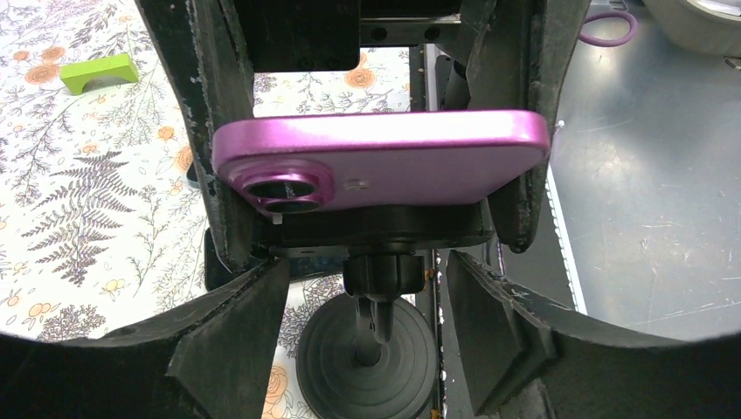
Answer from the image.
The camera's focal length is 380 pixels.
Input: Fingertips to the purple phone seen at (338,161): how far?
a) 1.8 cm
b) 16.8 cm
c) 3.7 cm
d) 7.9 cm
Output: d
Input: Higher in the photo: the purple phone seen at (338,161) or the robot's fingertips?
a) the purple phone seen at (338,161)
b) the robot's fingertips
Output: a
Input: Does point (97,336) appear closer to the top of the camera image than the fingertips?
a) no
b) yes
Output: a
